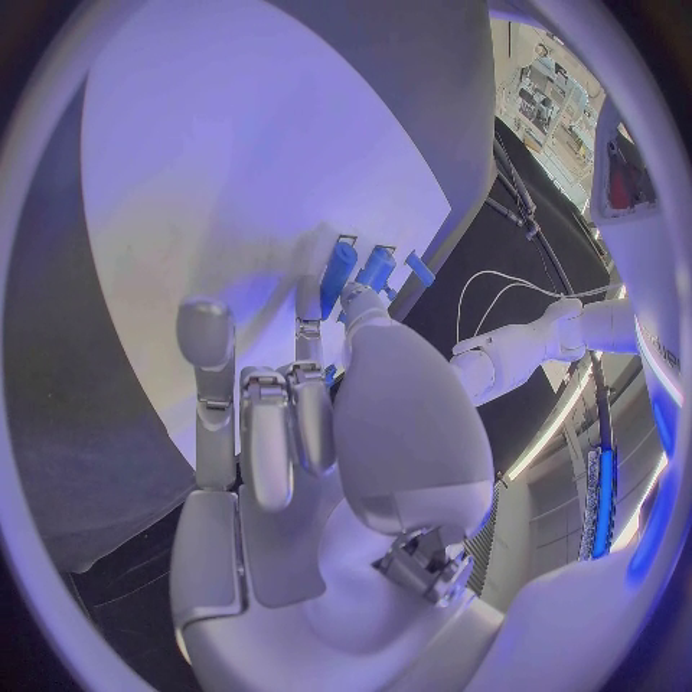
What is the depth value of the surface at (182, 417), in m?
Around 0.116 m
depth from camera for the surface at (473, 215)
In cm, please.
Around 46.7 cm
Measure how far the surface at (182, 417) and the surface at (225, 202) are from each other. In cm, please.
Around 12.9 cm
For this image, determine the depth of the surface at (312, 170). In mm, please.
Around 78 mm
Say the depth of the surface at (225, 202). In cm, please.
Around 6.0 cm
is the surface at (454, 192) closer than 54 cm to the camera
Yes
